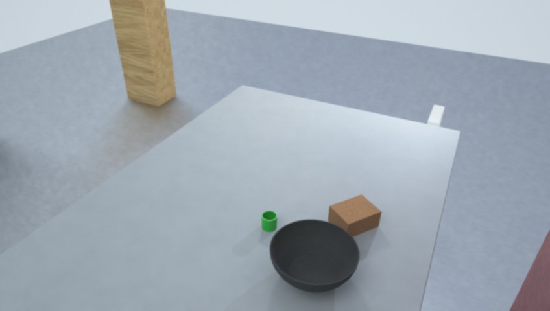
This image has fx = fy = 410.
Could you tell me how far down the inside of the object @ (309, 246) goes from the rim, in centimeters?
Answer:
Around 5.8 cm
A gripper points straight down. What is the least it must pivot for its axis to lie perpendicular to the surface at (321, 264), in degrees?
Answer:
Around 0 degrees
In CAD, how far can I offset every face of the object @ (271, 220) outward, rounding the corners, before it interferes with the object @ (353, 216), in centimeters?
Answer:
Around 11.6 cm
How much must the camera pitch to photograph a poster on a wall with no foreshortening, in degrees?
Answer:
Around 33 degrees
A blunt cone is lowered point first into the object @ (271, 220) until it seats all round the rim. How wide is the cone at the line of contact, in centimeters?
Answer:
Around 3.0 cm
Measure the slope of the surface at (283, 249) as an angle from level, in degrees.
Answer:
Around 52 degrees
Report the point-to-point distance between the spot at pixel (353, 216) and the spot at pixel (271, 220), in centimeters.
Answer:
Around 17.4 cm
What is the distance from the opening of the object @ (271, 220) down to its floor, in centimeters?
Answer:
Around 2.7 cm
